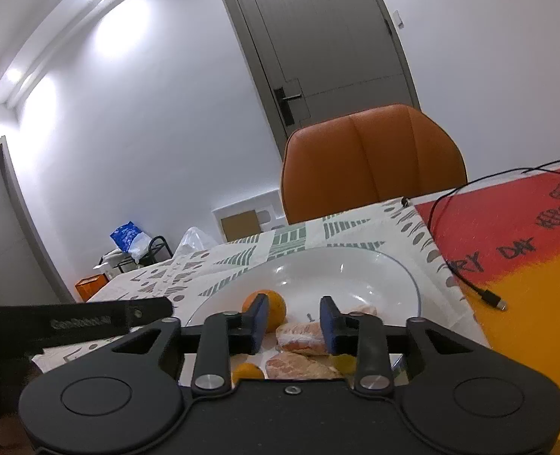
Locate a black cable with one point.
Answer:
(473, 286)

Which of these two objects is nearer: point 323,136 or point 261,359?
point 261,359

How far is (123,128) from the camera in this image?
1.712 metres

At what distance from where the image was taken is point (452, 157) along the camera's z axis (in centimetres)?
59.4

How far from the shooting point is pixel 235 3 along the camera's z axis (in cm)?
131.9

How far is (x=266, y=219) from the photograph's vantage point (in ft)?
5.891

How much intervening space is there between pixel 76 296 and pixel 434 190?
3.093m

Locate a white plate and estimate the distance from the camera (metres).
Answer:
[398, 271], 0.222 metres

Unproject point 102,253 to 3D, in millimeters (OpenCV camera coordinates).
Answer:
(-1591, 223, 2146)

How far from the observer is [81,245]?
2.154 metres

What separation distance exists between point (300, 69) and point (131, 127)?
1.212 meters

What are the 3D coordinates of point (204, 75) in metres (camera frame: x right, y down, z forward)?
(-0.478, -0.945, 1.525)

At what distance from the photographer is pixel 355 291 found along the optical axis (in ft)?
0.831

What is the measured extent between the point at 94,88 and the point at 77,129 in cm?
36.4

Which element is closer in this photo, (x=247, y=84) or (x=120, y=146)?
(x=247, y=84)

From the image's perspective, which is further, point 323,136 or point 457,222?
point 323,136

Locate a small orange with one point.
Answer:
(247, 371)

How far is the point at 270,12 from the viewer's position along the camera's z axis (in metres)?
1.331

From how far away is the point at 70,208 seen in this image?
2.031 metres

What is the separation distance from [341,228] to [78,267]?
2.833m
